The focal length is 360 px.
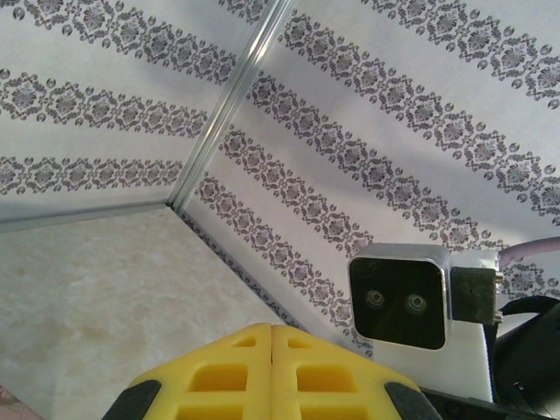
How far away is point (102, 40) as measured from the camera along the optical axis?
51.9 centimetres

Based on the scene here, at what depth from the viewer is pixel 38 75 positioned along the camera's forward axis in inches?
18.97

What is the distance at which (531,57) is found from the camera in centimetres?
56.6

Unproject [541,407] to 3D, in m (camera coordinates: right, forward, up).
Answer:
(0.132, 0.185, -0.100)

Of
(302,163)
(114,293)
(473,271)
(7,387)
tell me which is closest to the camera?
(473,271)

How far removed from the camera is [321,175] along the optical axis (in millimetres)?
741

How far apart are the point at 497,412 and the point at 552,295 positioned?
22.88 inches

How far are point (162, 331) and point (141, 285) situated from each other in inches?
3.77

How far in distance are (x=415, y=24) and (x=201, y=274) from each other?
604 mm

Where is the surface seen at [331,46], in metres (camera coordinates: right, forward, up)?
(0.100, 0.703, 0.317)

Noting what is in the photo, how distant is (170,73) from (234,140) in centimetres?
21.8

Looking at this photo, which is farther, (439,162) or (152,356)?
(439,162)

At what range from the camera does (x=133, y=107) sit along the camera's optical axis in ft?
2.10

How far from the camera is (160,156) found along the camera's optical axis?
2.546 feet

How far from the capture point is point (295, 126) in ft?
2.48

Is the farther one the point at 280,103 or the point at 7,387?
the point at 280,103

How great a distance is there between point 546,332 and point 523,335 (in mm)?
11

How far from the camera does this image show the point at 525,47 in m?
0.57

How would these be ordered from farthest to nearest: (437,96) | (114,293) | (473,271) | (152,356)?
(437,96)
(114,293)
(152,356)
(473,271)

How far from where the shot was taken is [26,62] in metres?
0.46

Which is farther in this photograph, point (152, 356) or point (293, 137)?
point (293, 137)

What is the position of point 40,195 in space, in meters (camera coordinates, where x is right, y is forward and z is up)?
(-0.410, 0.601, 0.025)

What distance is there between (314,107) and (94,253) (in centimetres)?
49.3
